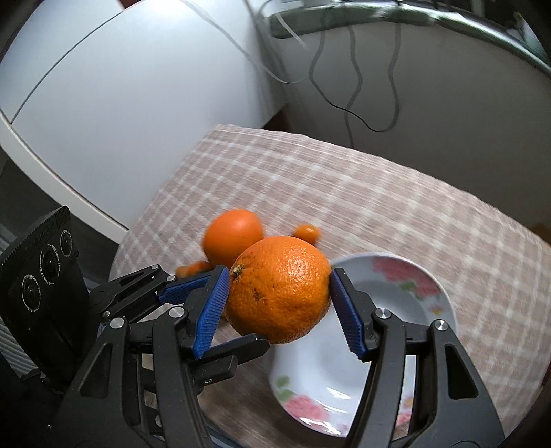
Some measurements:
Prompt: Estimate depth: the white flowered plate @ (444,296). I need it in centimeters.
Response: 13.8 centimeters

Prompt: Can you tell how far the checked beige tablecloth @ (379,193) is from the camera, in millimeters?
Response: 250 millimeters

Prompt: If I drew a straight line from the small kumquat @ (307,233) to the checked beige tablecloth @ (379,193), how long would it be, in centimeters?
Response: 11.0 centimeters

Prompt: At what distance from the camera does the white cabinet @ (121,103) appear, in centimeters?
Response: 29.6 centimeters

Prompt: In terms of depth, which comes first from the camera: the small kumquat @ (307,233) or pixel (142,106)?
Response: The small kumquat @ (307,233)

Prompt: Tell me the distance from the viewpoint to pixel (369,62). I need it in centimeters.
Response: 35.6 centimeters

